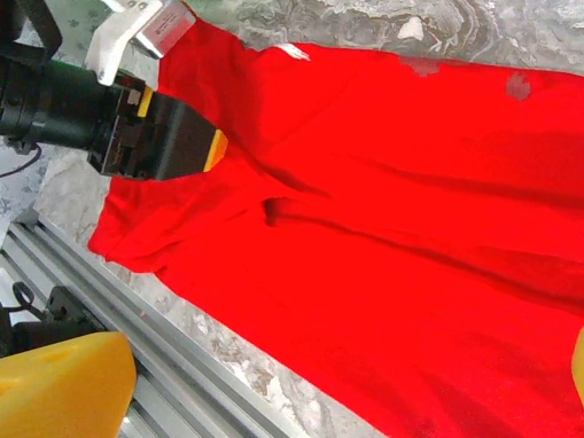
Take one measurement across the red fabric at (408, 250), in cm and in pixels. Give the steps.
Actual size ≈ 22.9 cm
Edge pixels: (383, 431), (435, 64)
Size in the image = √((435 − 383)² + (431 − 64)²) = 371 px
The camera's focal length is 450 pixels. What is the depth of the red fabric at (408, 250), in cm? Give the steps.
Depth = focal length × actual size ÷ size in the image = 450 × 22.9 ÷ 371 = 27.8 cm
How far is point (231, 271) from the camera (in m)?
0.364
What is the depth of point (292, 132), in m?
0.352
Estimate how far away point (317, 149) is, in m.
0.337
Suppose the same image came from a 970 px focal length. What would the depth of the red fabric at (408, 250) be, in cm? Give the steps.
Depth = focal length × actual size ÷ size in the image = 970 × 22.9 ÷ 371 = 59.9 cm
